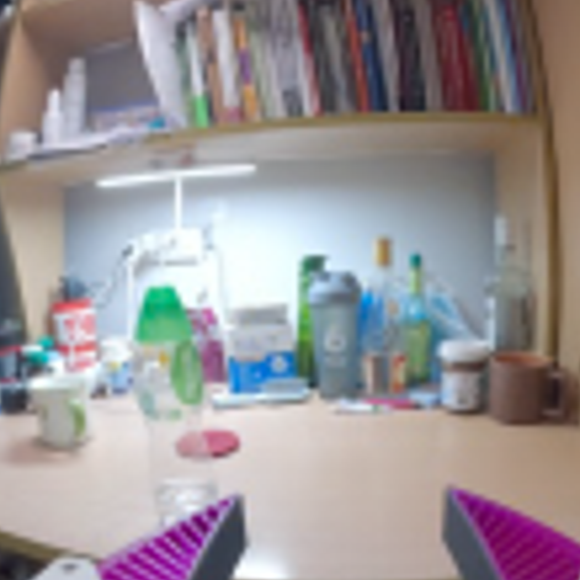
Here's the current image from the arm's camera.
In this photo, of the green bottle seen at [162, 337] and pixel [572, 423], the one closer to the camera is the green bottle seen at [162, 337].
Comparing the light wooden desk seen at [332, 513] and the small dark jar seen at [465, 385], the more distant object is the small dark jar.
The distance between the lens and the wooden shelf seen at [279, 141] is 75.5 cm.
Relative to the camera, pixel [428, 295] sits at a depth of 80.7 cm.
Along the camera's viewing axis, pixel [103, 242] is 106.5 cm out.
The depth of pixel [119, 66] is 105.4 cm.
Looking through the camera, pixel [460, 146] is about 81.2 cm away.
